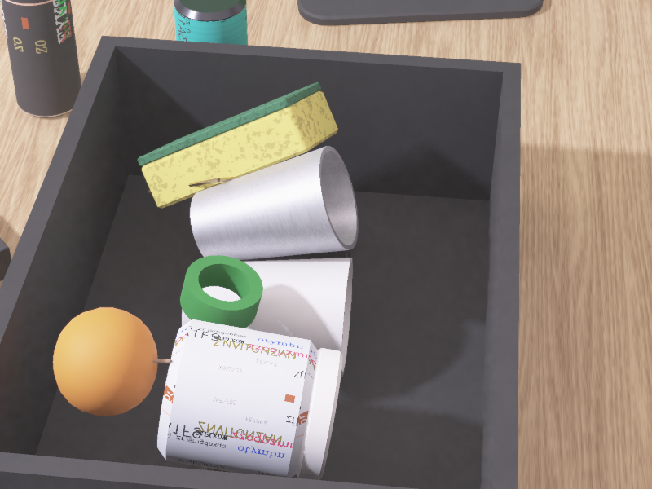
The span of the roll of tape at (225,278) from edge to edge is 1.9in.
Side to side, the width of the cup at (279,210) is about 2.3in.
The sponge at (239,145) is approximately 1.5in in width.
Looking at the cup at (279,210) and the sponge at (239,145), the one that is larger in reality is the sponge.
